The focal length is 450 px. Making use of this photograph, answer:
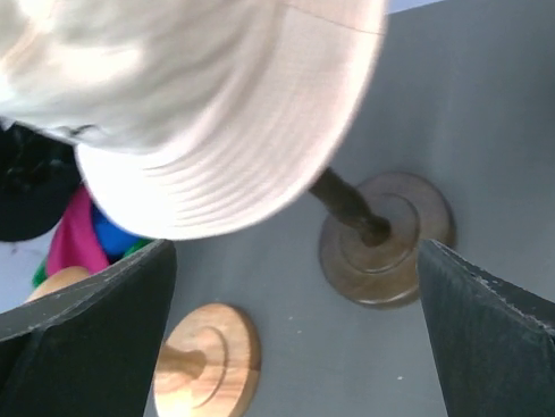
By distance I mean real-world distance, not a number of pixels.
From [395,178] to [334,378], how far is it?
22.3 centimetres

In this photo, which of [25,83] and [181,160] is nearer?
[25,83]

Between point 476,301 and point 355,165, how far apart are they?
478 millimetres

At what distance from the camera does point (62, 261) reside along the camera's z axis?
68.5 centimetres

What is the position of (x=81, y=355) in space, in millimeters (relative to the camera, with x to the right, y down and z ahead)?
(-38, 28, 90)

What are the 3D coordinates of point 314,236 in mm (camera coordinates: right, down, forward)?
(47, 35, 554)

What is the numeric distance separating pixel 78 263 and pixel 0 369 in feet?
2.228

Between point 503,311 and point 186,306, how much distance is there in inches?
23.29

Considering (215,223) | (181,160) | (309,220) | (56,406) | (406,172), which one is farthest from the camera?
(309,220)

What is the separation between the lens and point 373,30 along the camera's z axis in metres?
0.215

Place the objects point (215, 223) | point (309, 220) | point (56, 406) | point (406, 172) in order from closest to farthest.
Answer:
point (56, 406), point (215, 223), point (406, 172), point (309, 220)

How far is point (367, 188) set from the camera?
51.0 centimetres

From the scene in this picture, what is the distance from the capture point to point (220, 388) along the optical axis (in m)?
0.511

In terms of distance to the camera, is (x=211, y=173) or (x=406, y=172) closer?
(x=211, y=173)

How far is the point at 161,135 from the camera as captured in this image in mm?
213

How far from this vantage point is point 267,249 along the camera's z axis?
59.4cm

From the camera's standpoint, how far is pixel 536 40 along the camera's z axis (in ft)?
1.591

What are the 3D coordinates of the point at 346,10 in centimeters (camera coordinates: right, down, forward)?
(3.4, -9.6, 21.0)

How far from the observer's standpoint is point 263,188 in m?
0.240

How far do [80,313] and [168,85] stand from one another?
0.122 meters

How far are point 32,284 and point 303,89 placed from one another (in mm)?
778

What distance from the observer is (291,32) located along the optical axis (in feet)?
0.664
